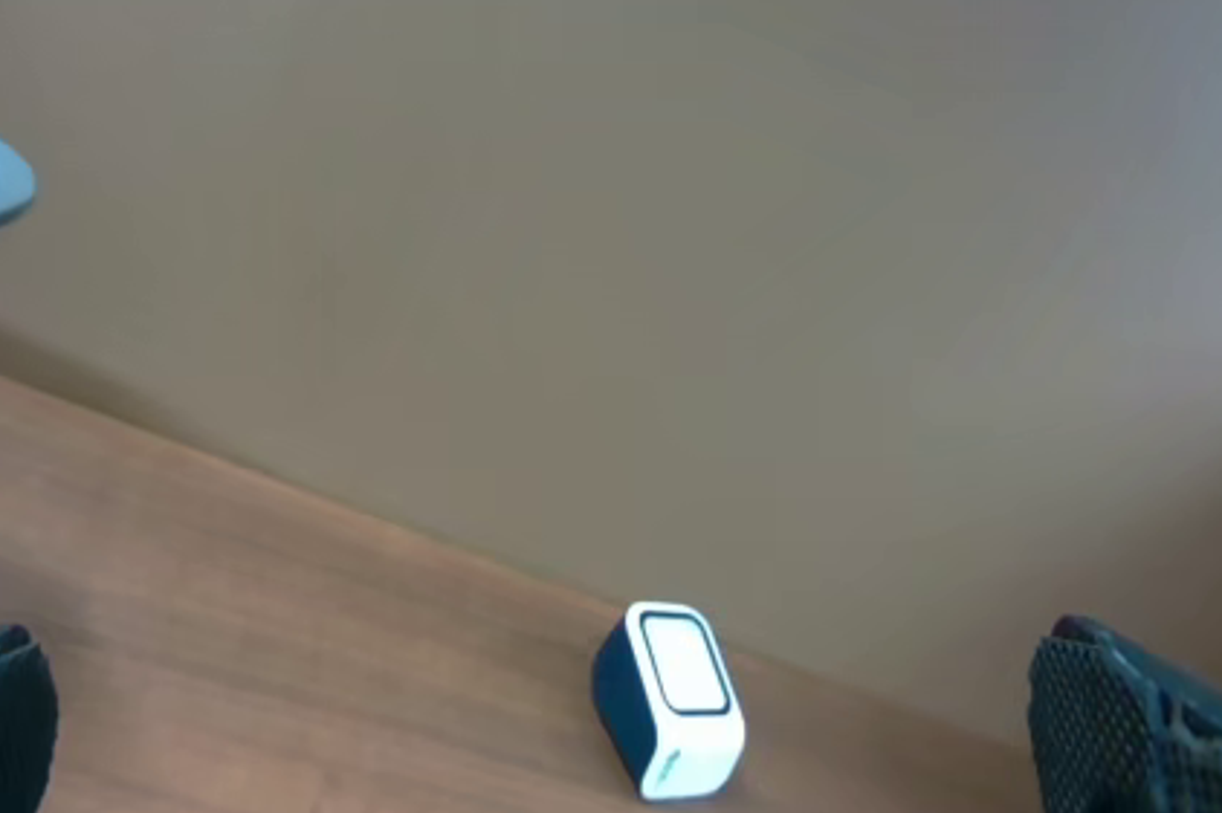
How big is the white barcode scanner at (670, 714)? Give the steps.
Actual span ≈ 14.4 cm
Endpoints: (631, 607), (700, 795)
Apparent span = √((700 - 631)² + (795 - 607)²) = 200 px
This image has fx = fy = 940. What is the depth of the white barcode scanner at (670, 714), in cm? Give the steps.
Distance = focal length · actual span / apparent span = 940 · 14.4 / 200 = 67.7 cm
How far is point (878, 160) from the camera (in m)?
0.723
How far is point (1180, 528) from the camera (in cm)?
88.2
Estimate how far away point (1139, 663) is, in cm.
8.0
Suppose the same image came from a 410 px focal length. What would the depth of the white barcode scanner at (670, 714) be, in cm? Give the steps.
Distance = focal length · actual span / apparent span = 410 · 14.4 / 200 = 29.5 cm
